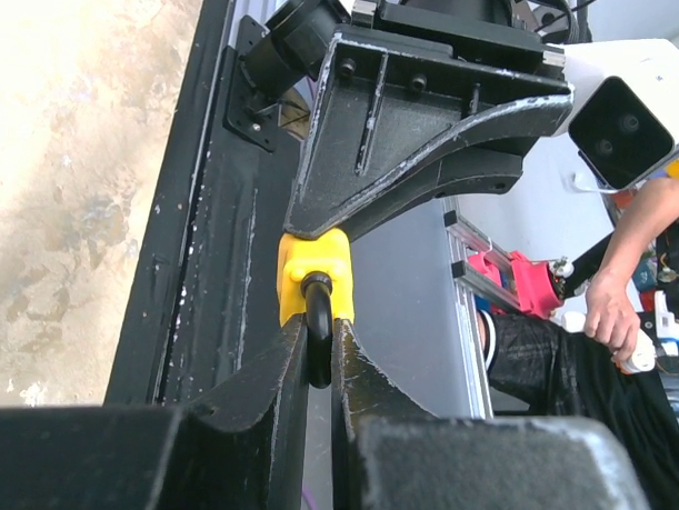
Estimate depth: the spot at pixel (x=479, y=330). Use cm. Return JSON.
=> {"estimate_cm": 81.9}
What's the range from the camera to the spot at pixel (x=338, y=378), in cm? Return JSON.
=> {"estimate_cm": 9.2}
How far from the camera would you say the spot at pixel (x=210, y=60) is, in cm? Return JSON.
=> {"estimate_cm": 50.0}
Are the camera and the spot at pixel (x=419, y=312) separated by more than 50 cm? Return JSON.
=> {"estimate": true}
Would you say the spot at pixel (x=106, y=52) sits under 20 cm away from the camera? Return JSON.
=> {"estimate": false}
